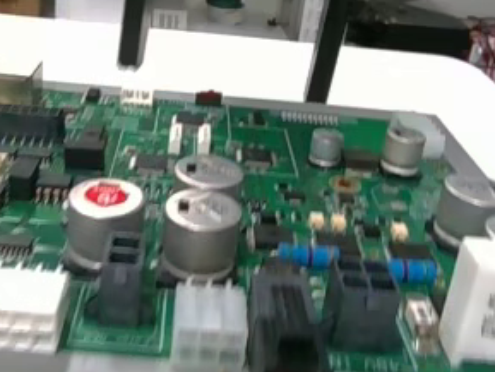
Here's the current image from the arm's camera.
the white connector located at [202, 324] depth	0.13m
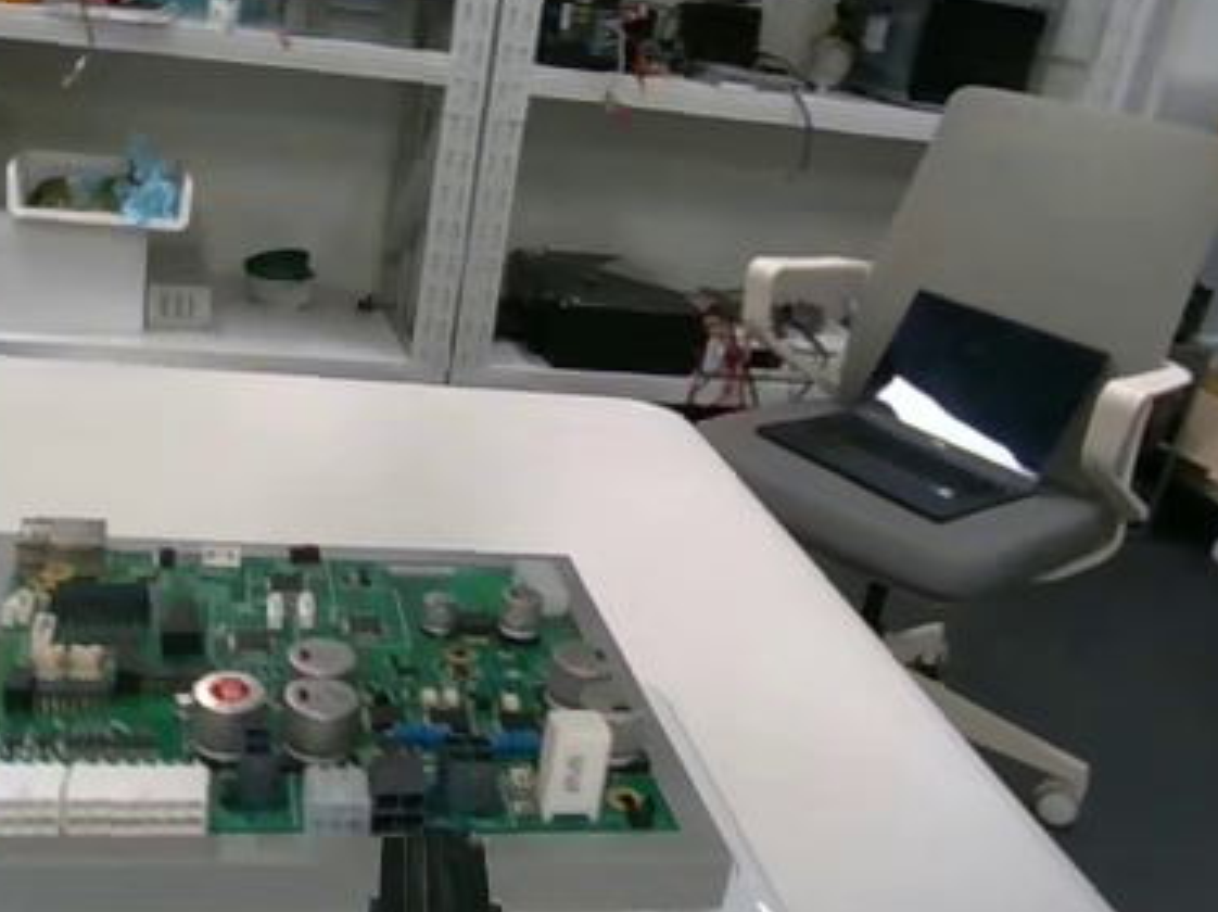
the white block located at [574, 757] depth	0.30m
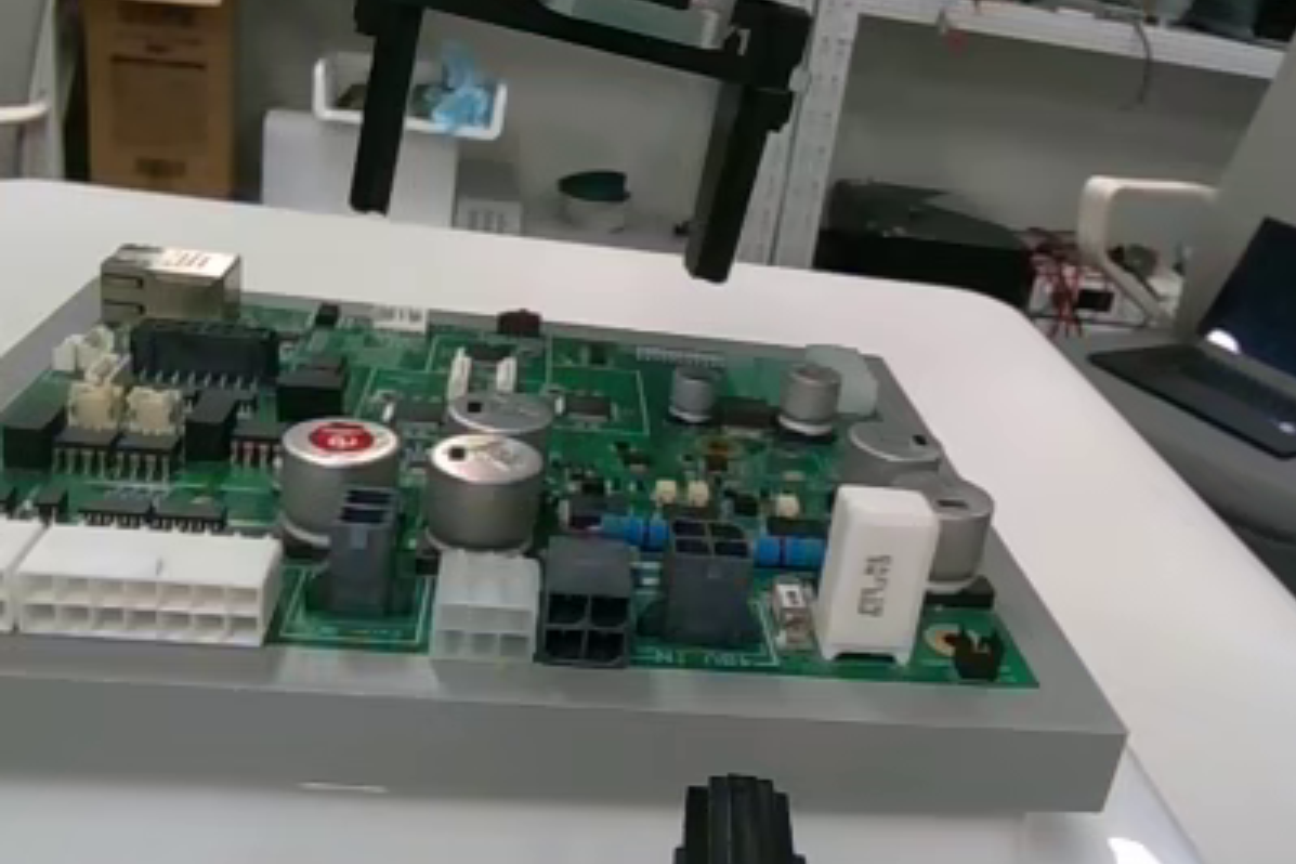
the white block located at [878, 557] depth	0.19m
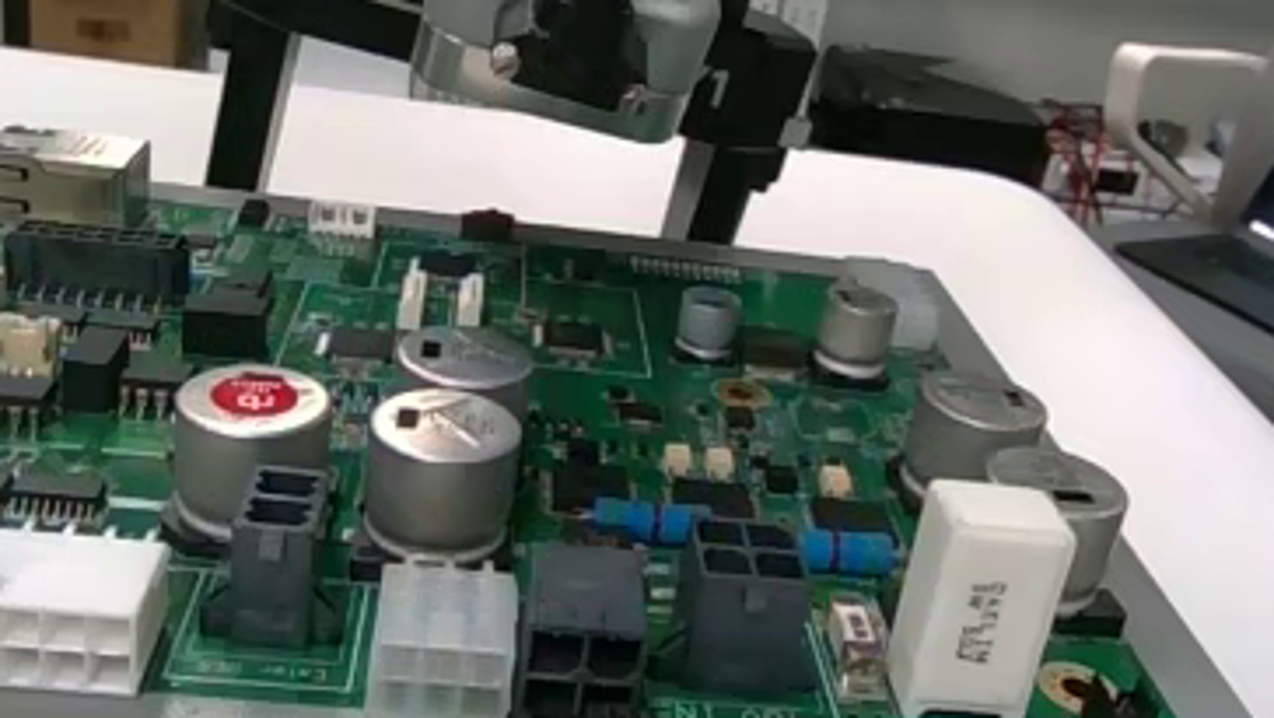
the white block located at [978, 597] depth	0.15m
